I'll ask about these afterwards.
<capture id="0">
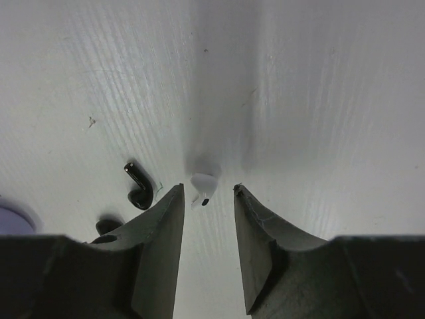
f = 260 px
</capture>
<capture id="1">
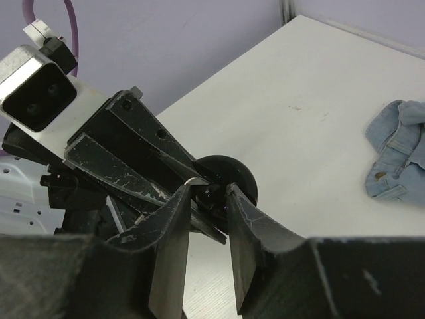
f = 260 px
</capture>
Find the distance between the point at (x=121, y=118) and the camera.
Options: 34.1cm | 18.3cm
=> 18.3cm
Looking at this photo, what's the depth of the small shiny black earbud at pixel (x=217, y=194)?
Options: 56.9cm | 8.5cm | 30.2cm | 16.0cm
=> 16.0cm
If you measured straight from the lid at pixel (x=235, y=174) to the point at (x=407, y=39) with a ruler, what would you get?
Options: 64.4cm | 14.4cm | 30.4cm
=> 64.4cm
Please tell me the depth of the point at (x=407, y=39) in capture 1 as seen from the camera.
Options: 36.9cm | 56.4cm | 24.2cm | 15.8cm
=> 56.4cm
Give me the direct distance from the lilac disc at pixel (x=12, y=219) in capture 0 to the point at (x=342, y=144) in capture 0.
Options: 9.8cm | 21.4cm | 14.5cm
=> 21.4cm
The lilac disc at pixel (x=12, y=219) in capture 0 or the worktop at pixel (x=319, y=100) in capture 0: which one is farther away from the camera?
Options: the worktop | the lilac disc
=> the lilac disc
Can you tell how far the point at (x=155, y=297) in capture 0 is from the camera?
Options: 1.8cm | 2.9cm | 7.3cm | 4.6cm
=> 7.3cm
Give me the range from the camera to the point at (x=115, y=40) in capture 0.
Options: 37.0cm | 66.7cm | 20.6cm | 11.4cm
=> 11.4cm
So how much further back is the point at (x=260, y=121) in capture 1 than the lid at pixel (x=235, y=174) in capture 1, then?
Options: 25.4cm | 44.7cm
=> 44.7cm
